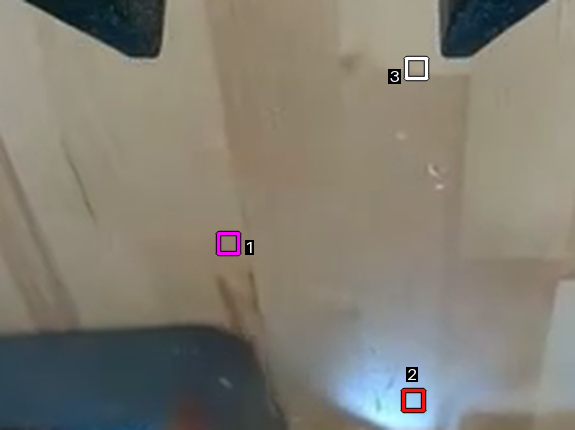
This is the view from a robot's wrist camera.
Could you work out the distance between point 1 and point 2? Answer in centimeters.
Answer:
About 15.3 cm
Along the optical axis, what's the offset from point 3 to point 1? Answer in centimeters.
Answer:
About 8.5 cm
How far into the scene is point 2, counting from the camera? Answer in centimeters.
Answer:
About 46.7 cm
